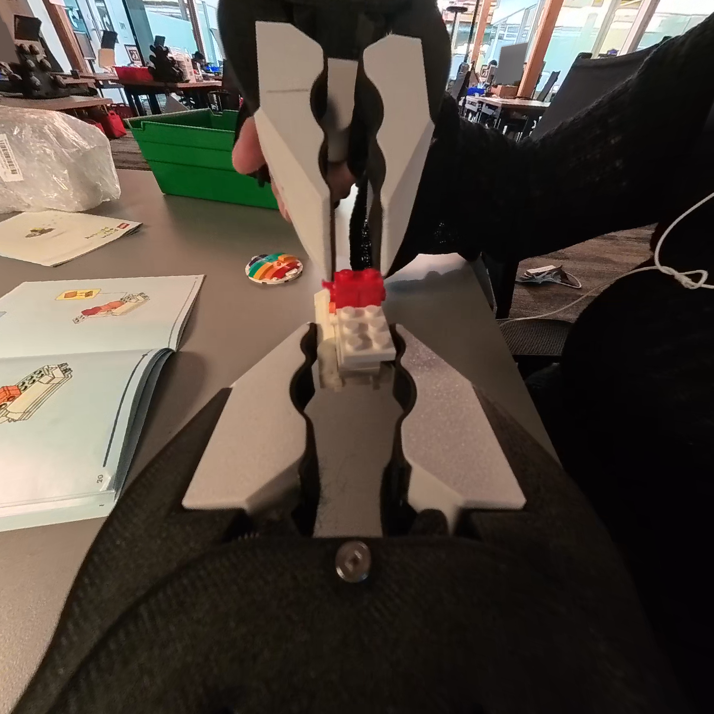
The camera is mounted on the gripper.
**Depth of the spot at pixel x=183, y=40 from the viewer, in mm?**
About 4719 mm from the camera.

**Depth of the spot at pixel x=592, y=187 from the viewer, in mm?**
About 253 mm from the camera.

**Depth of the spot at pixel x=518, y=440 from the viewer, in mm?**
About 76 mm from the camera.

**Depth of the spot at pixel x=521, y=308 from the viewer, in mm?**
About 1776 mm from the camera.

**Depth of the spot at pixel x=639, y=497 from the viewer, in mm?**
About 178 mm from the camera.

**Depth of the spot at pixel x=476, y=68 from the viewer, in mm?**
About 4797 mm from the camera.

